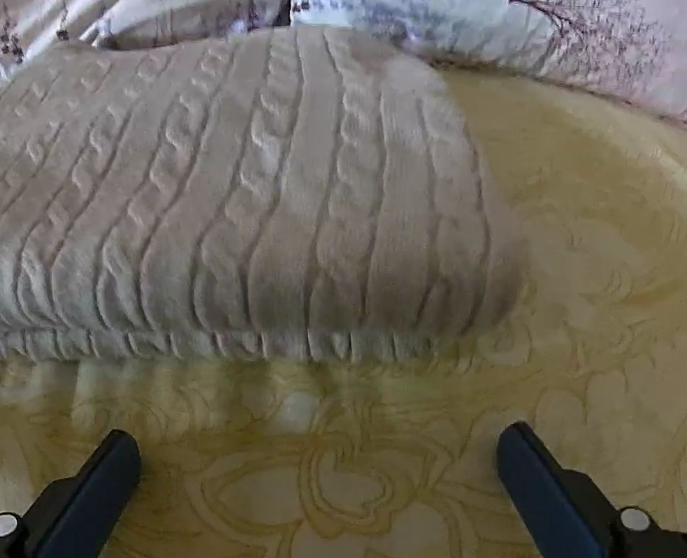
the depth at the surface at column 203, row 3?

25.6 centimeters

What depth would a depth sensor at the camera report for the surface at column 633, row 267?

16.3 centimeters

From the viewpoint of this shot, is the surface at column 639, row 61 under 12 centimeters away? (Y/N)

N

I need to know which of the surface at column 451, row 22 and the surface at column 551, row 160 is farther from the camera.

the surface at column 451, row 22

